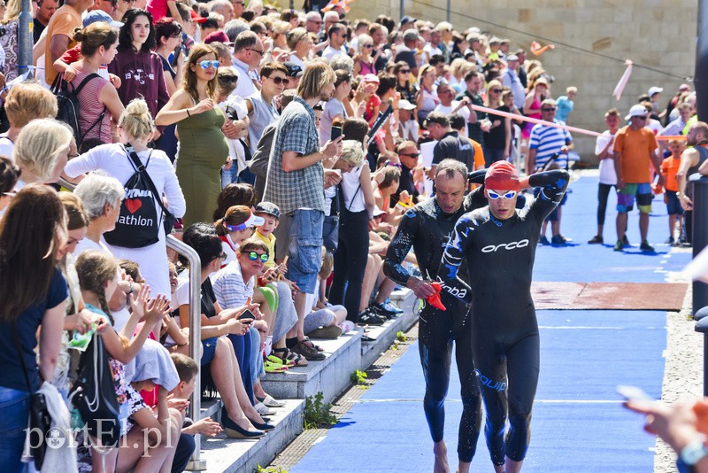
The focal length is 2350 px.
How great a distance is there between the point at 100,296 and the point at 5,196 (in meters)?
1.03

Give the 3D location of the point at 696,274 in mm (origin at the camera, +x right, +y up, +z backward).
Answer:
(832, -91, -5691)

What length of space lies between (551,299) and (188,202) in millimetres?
11054

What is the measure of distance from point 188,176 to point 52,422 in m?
8.68

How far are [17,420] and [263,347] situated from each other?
7.61 m

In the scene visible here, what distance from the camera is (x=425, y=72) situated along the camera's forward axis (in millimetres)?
33187

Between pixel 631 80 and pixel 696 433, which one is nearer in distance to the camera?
pixel 696 433

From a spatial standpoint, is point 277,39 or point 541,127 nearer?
point 277,39

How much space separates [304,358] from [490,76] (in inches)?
984

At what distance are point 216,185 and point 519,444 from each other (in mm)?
5113

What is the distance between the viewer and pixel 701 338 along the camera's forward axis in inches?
904

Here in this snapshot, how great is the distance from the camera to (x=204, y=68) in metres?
17.3

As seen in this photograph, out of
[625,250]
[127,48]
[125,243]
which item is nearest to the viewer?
[125,243]

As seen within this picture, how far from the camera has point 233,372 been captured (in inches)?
581

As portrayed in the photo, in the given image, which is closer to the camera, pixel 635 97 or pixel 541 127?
pixel 541 127

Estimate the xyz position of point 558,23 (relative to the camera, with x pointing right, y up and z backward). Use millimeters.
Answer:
(5731, 5953, -65625)

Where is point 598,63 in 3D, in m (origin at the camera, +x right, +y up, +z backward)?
(6.81, 4.81, -65.25)

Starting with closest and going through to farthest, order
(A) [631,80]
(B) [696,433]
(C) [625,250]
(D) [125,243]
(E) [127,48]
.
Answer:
(B) [696,433] → (D) [125,243] → (E) [127,48] → (C) [625,250] → (A) [631,80]

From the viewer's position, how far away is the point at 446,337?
1505 cm

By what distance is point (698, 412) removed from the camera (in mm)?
5738

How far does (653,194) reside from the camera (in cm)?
3703

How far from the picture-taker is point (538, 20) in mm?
65687

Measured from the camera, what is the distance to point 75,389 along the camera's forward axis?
10258mm
